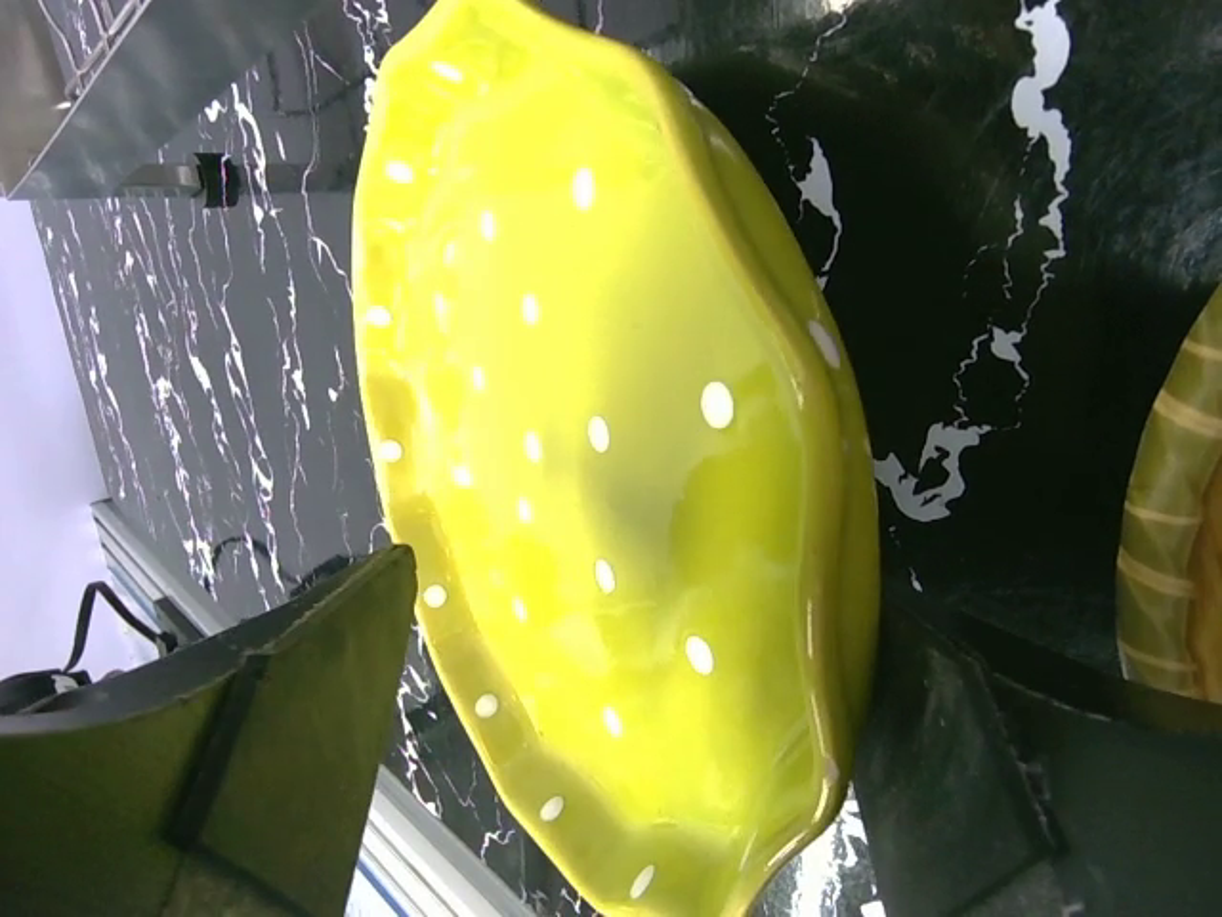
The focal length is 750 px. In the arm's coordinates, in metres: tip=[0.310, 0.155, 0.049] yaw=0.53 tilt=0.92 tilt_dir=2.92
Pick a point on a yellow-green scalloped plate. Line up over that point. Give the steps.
Yellow-green scalloped plate: pixel (617, 430)
Spot straight below the gripper: (639, 550)
Offset right in the image: about -0.006 m
Offset up in the image: about 0.025 m
Image right, in the arm's axes = (cos(yaw), sin(yaw)) = (cos(0.53), sin(0.53)) = (0.863, 0.506)
Image up, in the arm's axes = (-sin(yaw), cos(yaw)) = (-0.506, 0.863)
Move = offset right * image right + offset up * image up = -0.006 * (0.863, 0.506) + 0.025 * (-0.506, 0.863) = (-0.018, 0.019) m
New position = tip + move = (0.310, 0.155) + (-0.018, 0.019) = (0.292, 0.174) m
Distance to move = sqrt((-0.018)^2 + 0.019^2) = 0.026 m
Lined up already (within 0.02 m)? 0.026 >= 0.02, so no
